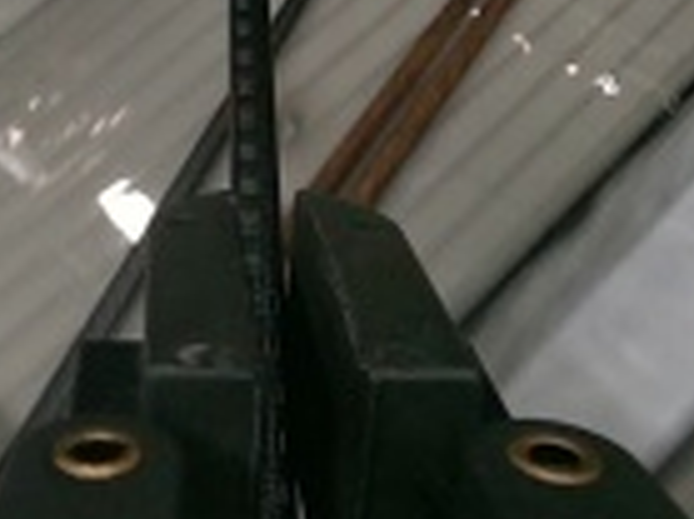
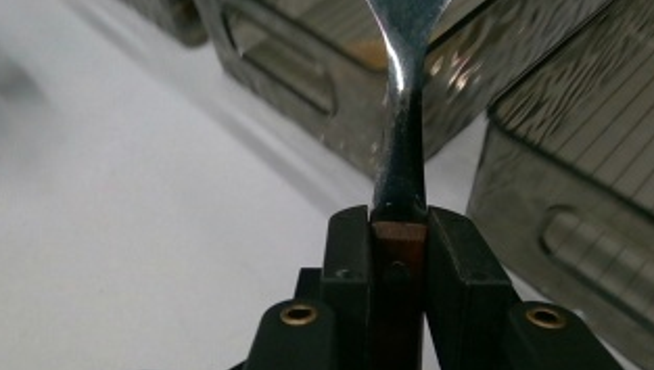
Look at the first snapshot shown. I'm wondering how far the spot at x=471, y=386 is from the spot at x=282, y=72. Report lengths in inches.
7.8 inches
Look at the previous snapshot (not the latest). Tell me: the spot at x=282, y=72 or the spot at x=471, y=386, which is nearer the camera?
The spot at x=471, y=386
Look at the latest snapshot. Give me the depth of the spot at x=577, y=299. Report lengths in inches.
6.6 inches
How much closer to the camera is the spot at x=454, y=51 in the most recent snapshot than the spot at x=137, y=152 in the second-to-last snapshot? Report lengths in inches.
2.5 inches
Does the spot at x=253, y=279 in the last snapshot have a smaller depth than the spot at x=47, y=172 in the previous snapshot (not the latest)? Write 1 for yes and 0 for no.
1
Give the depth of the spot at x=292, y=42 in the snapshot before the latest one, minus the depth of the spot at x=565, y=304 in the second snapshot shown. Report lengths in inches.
3.6 inches
